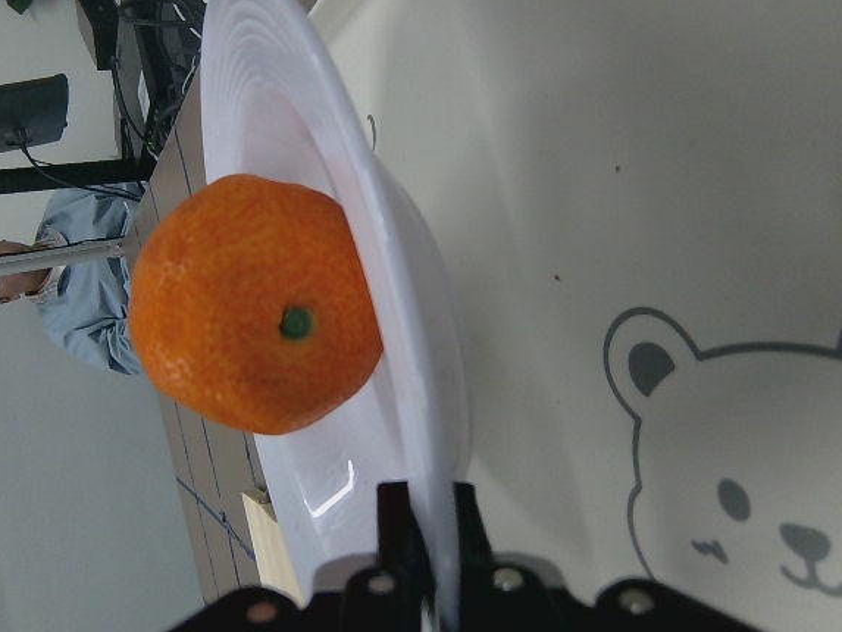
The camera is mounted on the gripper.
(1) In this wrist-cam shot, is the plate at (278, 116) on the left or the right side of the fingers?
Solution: Left.
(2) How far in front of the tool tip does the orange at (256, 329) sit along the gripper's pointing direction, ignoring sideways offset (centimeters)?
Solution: 1.2 centimeters.
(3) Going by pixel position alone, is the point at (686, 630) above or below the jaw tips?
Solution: Below.
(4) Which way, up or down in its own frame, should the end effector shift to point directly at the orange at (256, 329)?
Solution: Up.
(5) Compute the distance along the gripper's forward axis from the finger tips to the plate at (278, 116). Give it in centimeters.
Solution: 7.7 centimeters.
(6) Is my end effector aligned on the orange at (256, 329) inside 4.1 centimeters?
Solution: No.
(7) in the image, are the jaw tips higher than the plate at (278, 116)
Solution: No.
